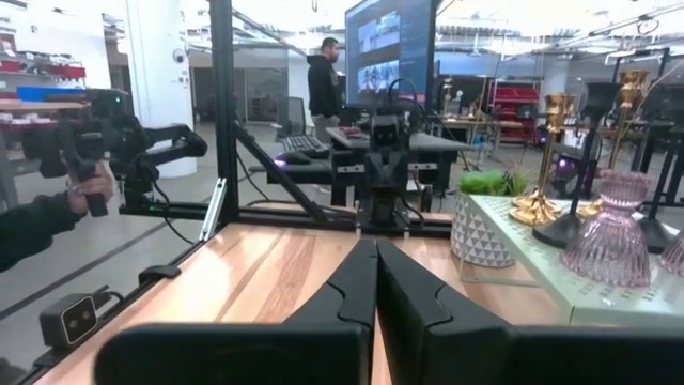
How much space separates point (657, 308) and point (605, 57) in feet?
19.249

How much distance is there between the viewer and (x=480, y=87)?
15.503ft

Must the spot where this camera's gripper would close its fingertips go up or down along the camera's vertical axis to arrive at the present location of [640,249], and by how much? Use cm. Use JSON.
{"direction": "down", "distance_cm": 2.9}

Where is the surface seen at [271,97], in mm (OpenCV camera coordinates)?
(-966, -1314, 4750)

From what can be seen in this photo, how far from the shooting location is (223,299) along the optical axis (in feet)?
1.679

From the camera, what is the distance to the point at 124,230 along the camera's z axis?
9.035 ft

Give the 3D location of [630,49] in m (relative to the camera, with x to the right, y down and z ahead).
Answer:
(3.869, -1.940, 4.637)

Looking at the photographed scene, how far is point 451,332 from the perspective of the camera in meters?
0.051

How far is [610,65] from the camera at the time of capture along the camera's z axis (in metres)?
4.689

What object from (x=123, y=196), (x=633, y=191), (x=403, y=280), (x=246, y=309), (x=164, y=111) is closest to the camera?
(x=403, y=280)

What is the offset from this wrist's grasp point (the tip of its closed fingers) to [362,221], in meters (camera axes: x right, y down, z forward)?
(0.035, 0.044, 0.672)

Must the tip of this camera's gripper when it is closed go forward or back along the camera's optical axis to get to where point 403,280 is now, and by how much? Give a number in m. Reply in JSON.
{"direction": "back", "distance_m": 0.034}

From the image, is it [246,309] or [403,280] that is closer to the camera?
[403,280]

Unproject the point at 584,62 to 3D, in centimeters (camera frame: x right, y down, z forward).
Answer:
(330.3, -179.7, 470.9)

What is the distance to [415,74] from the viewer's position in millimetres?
1048

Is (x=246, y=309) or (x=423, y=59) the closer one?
(x=246, y=309)

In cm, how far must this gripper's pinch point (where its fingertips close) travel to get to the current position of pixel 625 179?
31.3

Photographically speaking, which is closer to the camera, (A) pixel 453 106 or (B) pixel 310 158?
(B) pixel 310 158

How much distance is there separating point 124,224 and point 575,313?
129.79 inches

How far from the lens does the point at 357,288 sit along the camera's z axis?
0.071 metres

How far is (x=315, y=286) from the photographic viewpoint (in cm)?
55.9

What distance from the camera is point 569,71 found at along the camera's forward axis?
4742mm

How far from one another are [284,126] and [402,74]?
12.668 ft

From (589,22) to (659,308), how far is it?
19.004 ft

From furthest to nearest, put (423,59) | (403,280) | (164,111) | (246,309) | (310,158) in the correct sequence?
(164,111) → (310,158) → (423,59) → (246,309) → (403,280)

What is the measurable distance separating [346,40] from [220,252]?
47.93 inches

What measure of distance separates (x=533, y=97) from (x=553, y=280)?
5.349m
